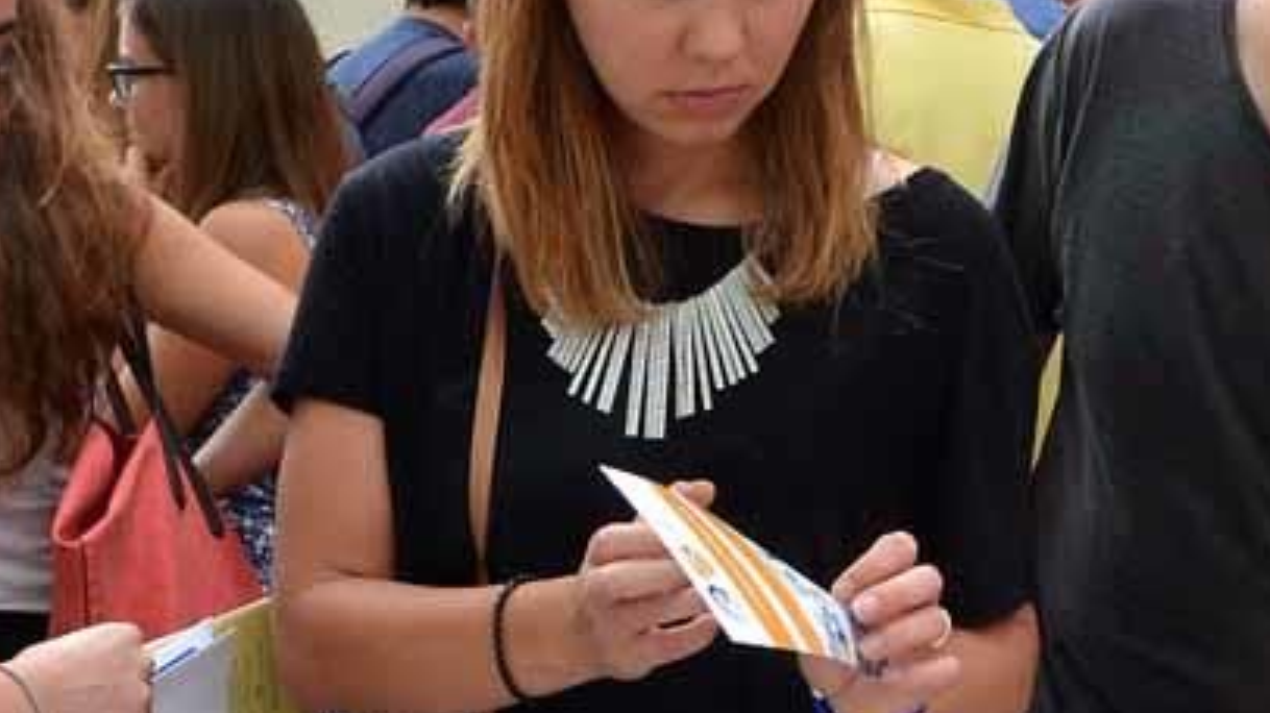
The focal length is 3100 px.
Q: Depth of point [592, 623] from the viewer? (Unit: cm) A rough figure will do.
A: roughly 174 cm
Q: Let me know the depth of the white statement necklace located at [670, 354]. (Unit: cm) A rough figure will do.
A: roughly 186 cm
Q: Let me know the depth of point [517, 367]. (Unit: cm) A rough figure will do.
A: roughly 186 cm
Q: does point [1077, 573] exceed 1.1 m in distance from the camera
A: yes
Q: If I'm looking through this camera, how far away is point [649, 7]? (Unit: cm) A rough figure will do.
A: roughly 180 cm
